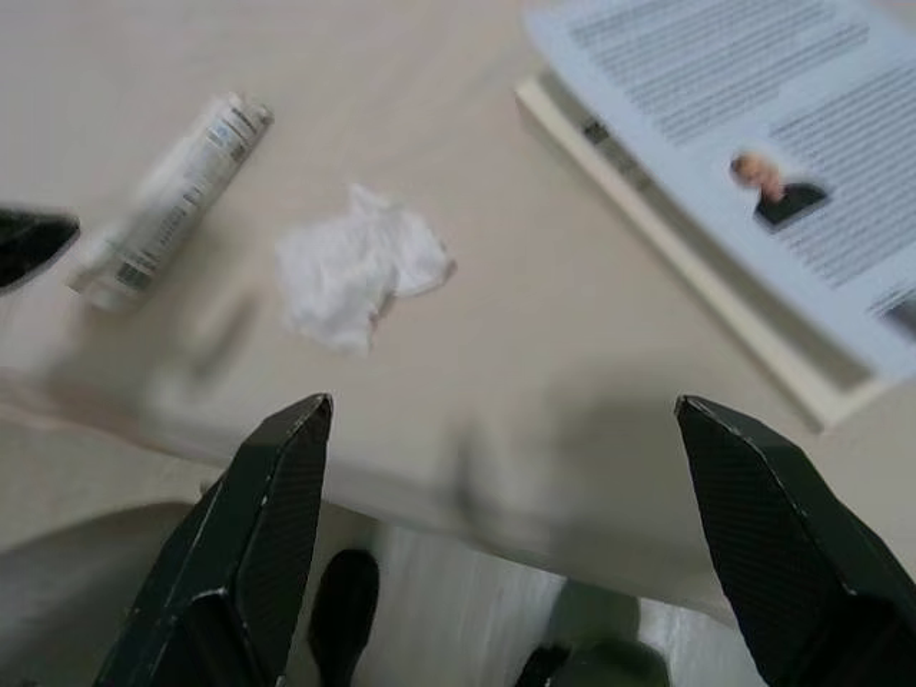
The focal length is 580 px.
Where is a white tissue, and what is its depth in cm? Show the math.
Position in the image: (345, 264)
Edges: (291, 326), (413, 212)
Size in pixels = √((413 − 291)² + (326 − 212)²) = 167 px
Physical size ≈ 8.3 cm
Distance from the camera = focal length × physical size / size in pixels = 580 × 8.3 / 167 = 28.8 cm
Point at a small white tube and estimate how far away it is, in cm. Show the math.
Position in the image: (122, 258)
Edges: (90, 302), (244, 99)
Size in pixels = √((244 − 90)² + (302 − 99)²) = 255 px
Physical size ≈ 13.7 cm
Distance from the camera = focal length × physical size / size in pixels = 580 × 13.7 / 255 = 31.2 cm
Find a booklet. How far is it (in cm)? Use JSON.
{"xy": [767, 113], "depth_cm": 24.4}
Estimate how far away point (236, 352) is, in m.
0.285
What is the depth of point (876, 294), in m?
0.209
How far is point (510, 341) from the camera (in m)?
0.262
